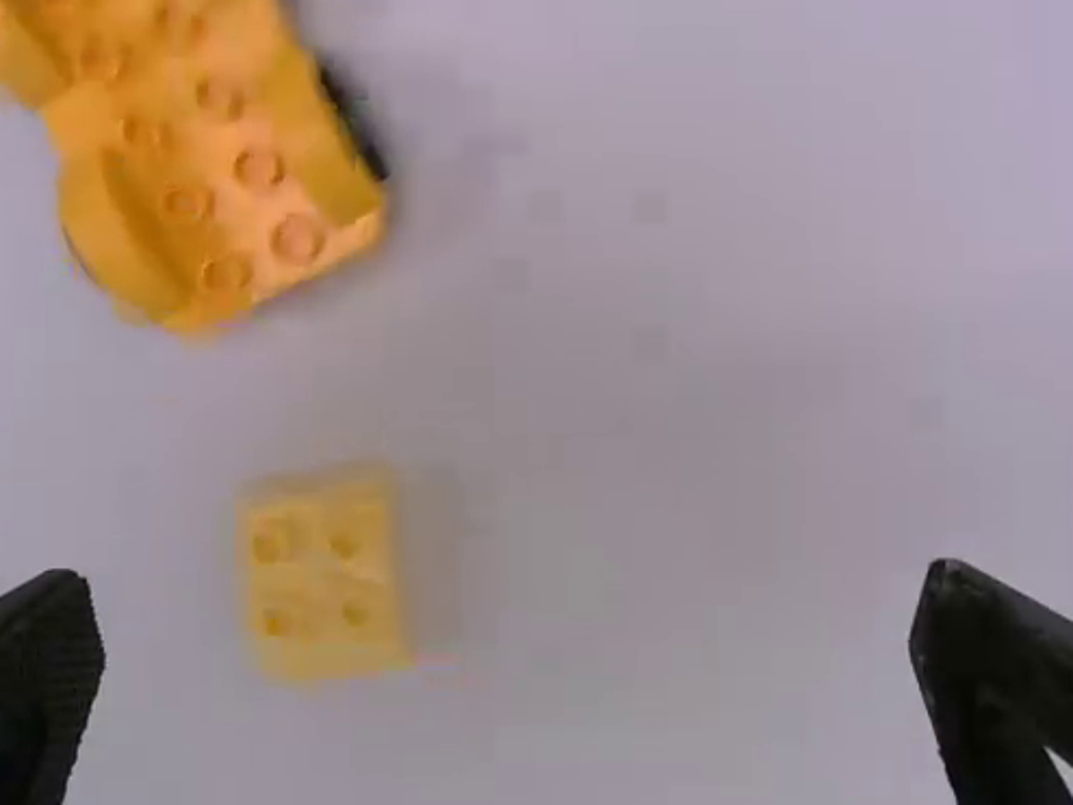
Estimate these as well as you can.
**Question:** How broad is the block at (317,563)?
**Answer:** Close to 3.1 centimetres.

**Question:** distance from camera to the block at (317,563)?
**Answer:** Approximately 17.2 centimetres.

